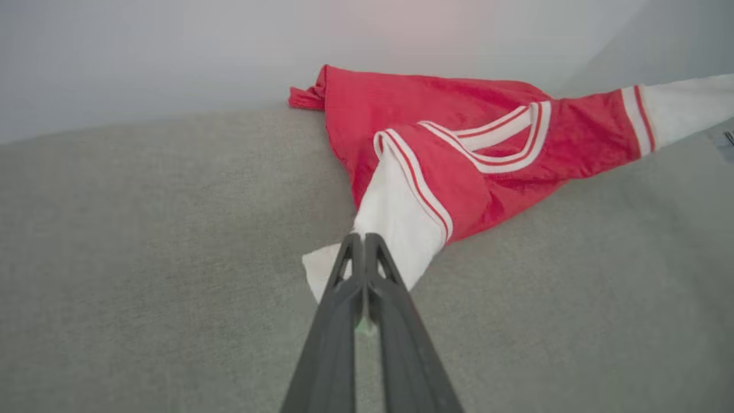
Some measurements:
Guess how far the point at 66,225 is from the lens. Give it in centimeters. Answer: 20.7
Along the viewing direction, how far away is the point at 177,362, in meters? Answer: 0.182
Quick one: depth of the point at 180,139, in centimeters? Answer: 26.1
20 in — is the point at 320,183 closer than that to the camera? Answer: yes
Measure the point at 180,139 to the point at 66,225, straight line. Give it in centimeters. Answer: 11.3
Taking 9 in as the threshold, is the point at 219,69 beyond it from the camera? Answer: yes
